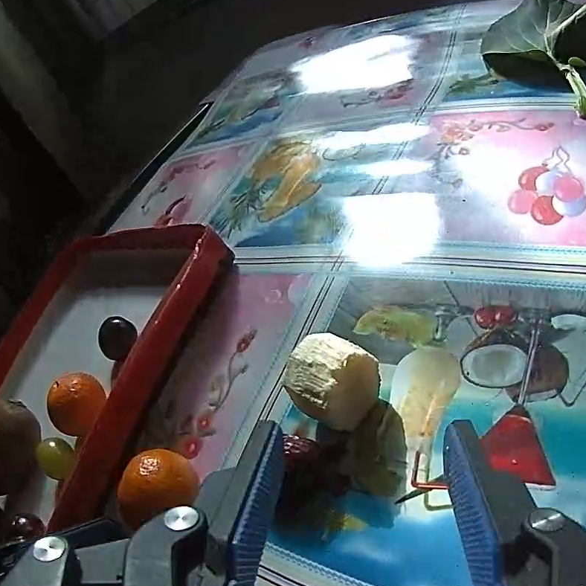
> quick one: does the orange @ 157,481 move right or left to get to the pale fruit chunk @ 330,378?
right
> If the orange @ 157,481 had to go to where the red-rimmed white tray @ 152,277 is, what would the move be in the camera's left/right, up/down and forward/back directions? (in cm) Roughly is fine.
6 to the left / 9 up / 14 forward
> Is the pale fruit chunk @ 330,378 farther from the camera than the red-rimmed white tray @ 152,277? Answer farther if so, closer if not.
closer
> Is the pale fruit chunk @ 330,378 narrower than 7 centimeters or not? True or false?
True.
